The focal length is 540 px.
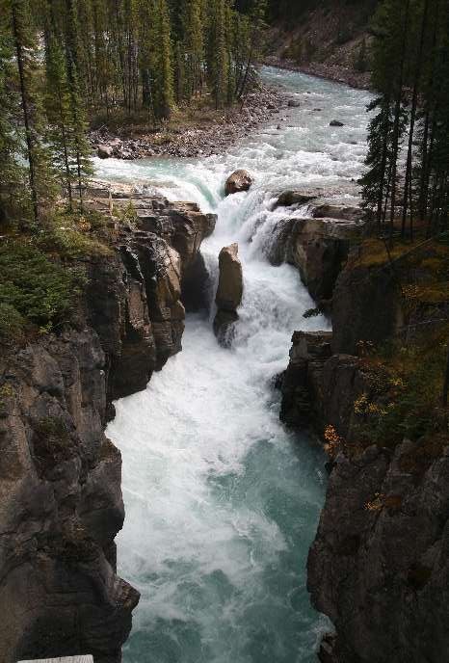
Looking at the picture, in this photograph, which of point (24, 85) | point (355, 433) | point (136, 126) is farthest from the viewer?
point (136, 126)

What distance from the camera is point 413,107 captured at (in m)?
21.1

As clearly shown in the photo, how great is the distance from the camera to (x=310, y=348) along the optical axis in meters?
23.9

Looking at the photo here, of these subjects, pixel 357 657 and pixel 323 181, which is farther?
pixel 323 181

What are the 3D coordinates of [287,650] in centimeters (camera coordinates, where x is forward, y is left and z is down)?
(1516, -178, 899)

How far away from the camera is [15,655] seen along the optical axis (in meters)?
11.3

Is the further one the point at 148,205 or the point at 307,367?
the point at 148,205

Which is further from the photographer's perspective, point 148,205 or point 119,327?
point 148,205

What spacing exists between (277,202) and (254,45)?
48050mm

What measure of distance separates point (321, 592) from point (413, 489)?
4.21 metres

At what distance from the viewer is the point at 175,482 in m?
21.0

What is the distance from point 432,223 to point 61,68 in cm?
1738

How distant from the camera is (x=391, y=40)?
22328mm

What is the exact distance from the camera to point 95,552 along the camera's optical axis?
12.7 meters

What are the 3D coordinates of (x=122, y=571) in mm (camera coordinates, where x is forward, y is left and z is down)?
(17281, 3259, 7707)

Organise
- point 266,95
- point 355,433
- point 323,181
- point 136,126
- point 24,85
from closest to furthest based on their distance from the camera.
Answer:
1. point 355,433
2. point 24,85
3. point 323,181
4. point 136,126
5. point 266,95

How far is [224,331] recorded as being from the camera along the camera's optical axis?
30016 mm

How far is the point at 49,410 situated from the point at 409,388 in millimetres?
9635

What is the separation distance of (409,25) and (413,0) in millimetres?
2769

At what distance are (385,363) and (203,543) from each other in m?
8.66

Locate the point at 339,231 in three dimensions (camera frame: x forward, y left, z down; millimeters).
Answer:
(27469, -5868, -5082)

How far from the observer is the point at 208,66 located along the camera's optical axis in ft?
237

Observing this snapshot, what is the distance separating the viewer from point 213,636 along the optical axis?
15500mm
